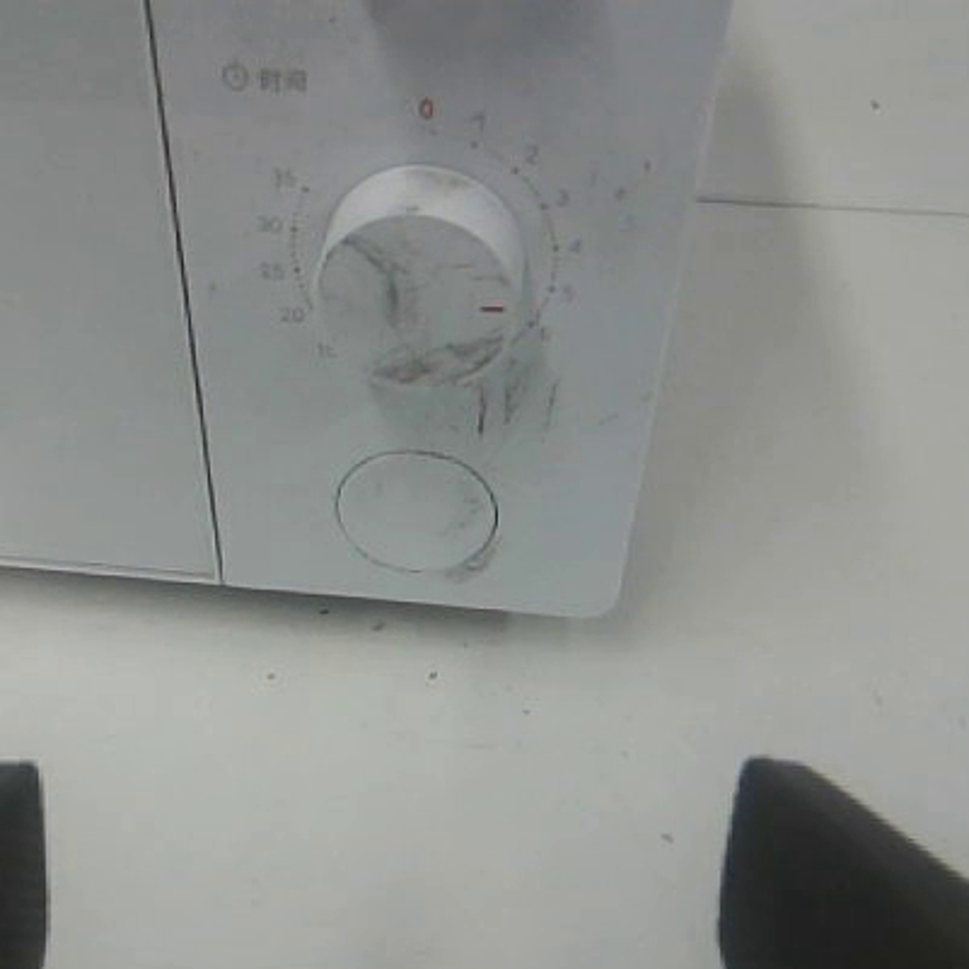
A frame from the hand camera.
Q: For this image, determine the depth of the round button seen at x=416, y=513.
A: about 0.264 m
